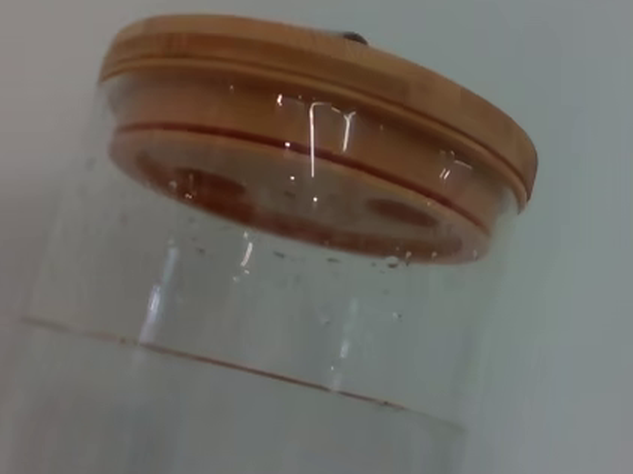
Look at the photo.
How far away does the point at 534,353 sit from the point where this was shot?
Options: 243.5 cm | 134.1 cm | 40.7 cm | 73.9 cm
40.7 cm
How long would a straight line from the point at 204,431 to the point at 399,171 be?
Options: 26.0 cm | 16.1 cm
16.1 cm
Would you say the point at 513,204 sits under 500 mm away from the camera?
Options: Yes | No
Yes
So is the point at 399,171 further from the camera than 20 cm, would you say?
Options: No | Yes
Yes
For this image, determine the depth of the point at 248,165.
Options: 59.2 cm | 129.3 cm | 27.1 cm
27.1 cm
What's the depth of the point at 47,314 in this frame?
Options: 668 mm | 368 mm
368 mm
